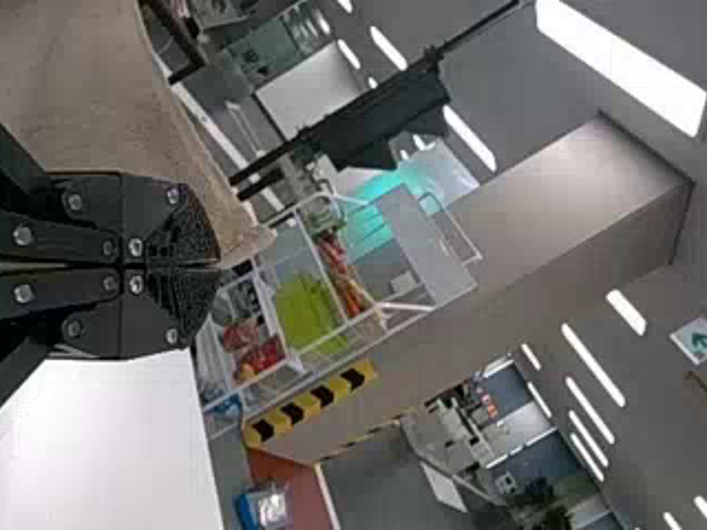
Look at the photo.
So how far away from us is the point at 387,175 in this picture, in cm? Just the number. 322.2
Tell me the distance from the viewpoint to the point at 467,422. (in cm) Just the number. 997.9
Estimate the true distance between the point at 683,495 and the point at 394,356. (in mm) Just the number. 5295
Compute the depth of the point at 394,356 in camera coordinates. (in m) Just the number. 2.553
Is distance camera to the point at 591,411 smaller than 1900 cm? Yes
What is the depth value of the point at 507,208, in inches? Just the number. 105.5
